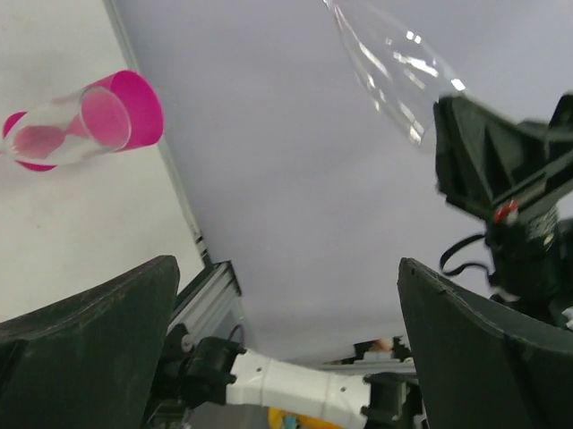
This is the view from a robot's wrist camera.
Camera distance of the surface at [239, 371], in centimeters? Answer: About 53.9 cm.
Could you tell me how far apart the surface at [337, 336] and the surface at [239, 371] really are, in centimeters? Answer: About 39.4 cm.
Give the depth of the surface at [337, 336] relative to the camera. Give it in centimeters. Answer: About 88.2 cm.
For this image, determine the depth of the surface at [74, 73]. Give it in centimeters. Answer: About 56.6 cm.
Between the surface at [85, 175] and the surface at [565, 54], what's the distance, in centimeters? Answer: About 74.7 cm.
